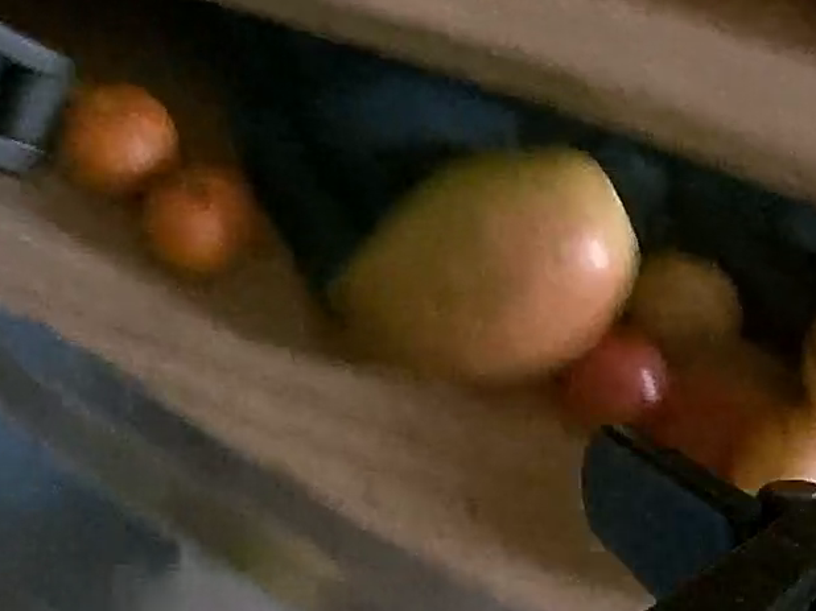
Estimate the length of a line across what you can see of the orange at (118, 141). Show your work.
Actual size ≈ 3.2 cm
Opposite edges: (107, 195), (131, 83)
Apparent size = √((131 - 107)² + (195 - 83)²) = 115 px
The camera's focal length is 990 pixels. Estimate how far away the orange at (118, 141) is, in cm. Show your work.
Distance = focal length · actual size / apparent size = 990 · 3.2 / 115 = 27.5 cm
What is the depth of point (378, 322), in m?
0.23
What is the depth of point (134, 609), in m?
0.20
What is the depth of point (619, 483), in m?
0.11
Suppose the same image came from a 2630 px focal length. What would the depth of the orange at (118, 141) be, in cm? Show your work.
Distance = focal length · actual size / apparent size = 2630 · 3.2 / 115 = 73.2 cm
